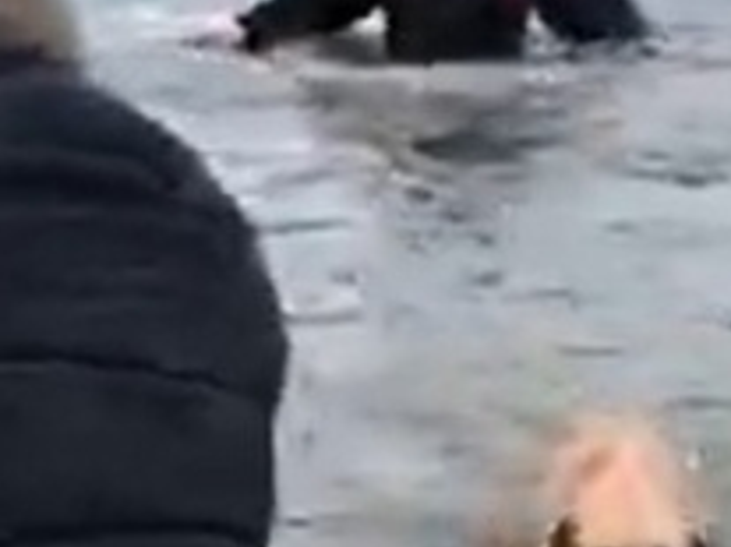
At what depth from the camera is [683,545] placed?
355 inches

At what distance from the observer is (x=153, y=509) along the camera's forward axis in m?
3.57

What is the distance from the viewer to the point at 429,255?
40.1 ft

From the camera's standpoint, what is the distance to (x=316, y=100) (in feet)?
46.7

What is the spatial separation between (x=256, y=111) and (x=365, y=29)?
2.89 feet

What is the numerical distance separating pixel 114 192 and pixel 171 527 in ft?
0.84

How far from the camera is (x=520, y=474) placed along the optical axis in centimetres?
991

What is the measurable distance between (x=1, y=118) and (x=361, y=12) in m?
11.1

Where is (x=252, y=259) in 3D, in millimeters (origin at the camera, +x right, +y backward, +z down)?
(-85, -3743, -11)

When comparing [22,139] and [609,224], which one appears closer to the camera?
[22,139]

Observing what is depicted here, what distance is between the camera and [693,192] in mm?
13017

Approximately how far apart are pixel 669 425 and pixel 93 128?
682cm

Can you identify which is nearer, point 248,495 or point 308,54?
point 248,495

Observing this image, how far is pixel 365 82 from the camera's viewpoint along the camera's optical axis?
14.4m

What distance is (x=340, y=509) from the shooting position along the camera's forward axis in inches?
380

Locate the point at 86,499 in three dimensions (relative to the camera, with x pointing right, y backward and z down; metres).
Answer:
(-0.20, -3.55, 0.16)

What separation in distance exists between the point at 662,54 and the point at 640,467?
5611 mm

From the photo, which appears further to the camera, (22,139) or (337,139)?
(337,139)

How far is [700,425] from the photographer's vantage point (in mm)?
10420

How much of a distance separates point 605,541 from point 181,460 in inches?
212

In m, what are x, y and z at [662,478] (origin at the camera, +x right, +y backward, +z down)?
(0.57, -9.42, 0.39)
